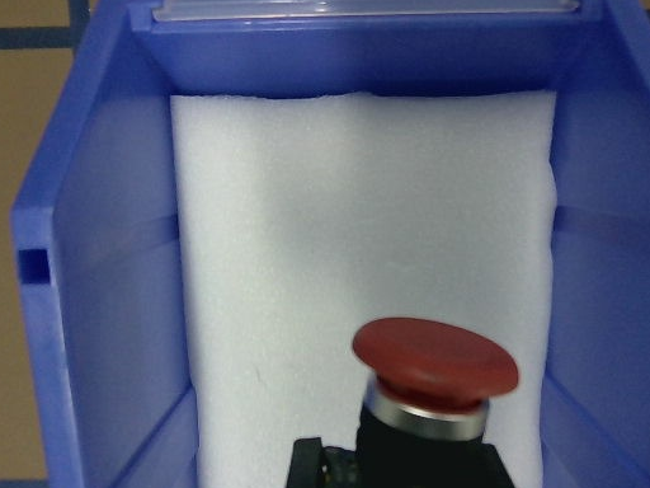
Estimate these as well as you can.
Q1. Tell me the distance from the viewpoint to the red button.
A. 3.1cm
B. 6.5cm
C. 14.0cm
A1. C

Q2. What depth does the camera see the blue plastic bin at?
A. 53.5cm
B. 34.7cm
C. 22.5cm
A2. C

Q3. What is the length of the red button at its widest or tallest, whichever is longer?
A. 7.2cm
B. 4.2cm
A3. B

